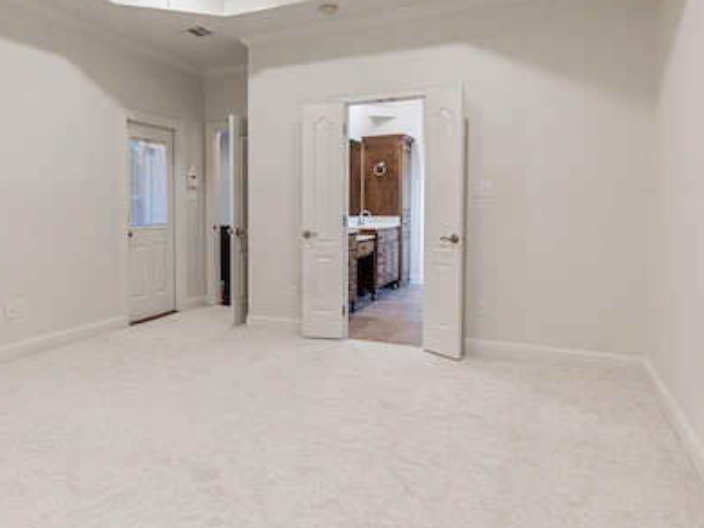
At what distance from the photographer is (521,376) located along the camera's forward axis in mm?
3726

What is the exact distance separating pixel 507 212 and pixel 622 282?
0.89m

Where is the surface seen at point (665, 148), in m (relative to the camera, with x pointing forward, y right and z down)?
(3.28, 1.83, -0.70)

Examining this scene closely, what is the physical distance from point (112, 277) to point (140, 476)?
114 inches

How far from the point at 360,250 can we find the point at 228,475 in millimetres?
3949

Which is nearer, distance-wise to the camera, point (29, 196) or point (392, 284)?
point (29, 196)

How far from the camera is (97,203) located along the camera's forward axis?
4.37 m

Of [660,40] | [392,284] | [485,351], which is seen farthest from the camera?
[392,284]

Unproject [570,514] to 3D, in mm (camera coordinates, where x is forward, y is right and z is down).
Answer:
(2110, 797, 933)

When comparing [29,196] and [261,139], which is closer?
[29,196]

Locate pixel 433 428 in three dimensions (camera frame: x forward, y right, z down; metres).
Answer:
(2.82, 0.41, 0.86)

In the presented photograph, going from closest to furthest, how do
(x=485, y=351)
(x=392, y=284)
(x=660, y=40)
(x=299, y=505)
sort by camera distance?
(x=299, y=505)
(x=660, y=40)
(x=485, y=351)
(x=392, y=284)

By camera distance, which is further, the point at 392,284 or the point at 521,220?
the point at 392,284

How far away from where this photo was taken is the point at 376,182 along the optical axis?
7595 mm

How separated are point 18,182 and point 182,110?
7.35ft

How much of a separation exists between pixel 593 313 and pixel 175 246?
4.04m

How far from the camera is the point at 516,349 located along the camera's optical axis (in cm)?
411

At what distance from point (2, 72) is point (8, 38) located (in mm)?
273

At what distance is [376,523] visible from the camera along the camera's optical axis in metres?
1.97

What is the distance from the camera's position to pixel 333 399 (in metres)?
3.16

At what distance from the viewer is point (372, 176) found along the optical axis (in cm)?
762

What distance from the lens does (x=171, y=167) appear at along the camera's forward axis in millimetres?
5418

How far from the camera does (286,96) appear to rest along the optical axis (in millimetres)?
4556
